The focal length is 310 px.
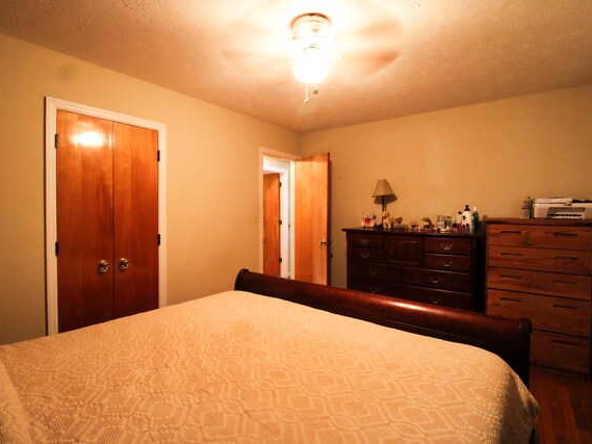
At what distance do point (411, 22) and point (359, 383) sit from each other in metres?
1.98

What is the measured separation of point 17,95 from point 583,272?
4.32m

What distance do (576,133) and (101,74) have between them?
420 centimetres

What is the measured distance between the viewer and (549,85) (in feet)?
9.37

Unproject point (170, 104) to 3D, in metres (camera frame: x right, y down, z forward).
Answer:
(-1.21, -1.13, 2.91)

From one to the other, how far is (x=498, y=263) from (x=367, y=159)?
198 cm

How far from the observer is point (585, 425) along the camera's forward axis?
1963 mm

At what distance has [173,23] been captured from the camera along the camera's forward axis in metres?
1.85

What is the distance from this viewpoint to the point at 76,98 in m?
2.28

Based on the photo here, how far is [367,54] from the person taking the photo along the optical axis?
2253mm

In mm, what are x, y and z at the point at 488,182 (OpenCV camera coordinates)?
(2043, -420, 3327)

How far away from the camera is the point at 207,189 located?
10.8 feet

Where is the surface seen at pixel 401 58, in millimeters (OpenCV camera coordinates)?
(780, -1216, 2308)

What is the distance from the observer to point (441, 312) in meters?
1.60

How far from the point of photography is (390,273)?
336 centimetres

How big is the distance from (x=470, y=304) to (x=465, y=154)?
63.7 inches

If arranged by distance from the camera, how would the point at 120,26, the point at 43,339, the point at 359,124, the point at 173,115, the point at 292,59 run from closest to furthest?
the point at 43,339 < the point at 120,26 < the point at 292,59 < the point at 173,115 < the point at 359,124

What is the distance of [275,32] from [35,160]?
1877 millimetres

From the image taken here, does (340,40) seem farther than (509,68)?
No

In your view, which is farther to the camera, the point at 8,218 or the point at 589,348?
the point at 589,348

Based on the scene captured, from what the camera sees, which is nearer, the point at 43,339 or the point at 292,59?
the point at 43,339

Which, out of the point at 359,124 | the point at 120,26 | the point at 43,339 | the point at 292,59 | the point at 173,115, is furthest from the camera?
the point at 359,124

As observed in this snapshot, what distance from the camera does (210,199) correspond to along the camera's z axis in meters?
3.34
